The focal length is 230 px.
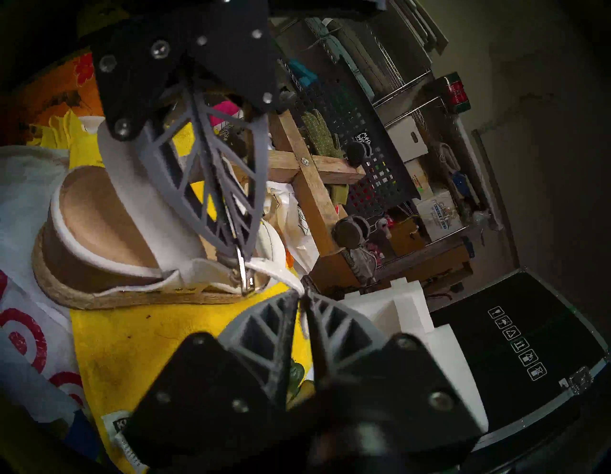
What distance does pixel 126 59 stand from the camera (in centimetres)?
6.0

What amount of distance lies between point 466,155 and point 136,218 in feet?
7.91

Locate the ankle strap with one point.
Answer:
[281, 272]

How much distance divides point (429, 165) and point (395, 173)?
162.4cm

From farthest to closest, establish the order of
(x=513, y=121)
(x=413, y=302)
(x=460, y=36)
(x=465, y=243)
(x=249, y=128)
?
(x=465, y=243), (x=513, y=121), (x=460, y=36), (x=413, y=302), (x=249, y=128)

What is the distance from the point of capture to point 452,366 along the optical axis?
816 millimetres

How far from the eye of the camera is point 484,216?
1908mm

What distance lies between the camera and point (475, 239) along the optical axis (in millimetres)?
2349

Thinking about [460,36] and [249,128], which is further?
[460,36]

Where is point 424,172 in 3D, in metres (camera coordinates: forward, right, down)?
(1.985, 1.090, -0.525)

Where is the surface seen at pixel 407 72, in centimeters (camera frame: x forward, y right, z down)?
(181.8, 91.9, -138.1)

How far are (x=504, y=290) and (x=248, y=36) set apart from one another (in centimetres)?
160.1

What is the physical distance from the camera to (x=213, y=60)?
7.0 cm

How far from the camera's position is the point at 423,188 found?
79.35 inches

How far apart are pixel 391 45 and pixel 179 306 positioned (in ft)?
8.09

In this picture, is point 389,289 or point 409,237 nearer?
point 389,289

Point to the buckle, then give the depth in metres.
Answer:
(243, 276), 0.119 metres

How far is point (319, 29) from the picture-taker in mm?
1732

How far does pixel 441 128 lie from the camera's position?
6.288 feet
